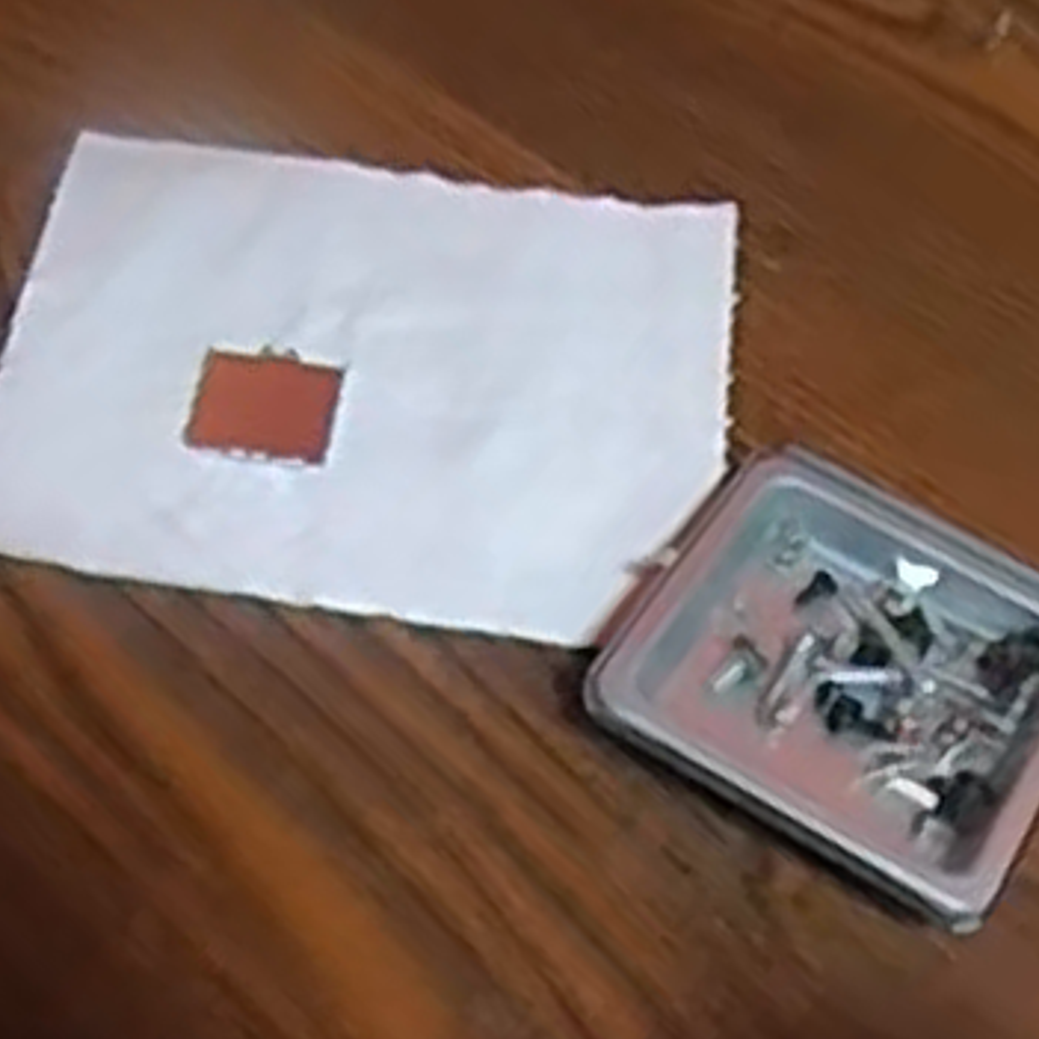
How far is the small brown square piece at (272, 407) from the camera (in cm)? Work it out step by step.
Opposite edges: (193, 393), (336, 417)
Real span ≈ 2.7 cm
Span in pixels = √((336 − 193)² + (417 − 393)²) = 145 px
Focal length ≈ 1890 px
Distance from the camera = focal length × real span ÷ span in pixels = 1890 × 2.7 ÷ 145 = 35.2 cm
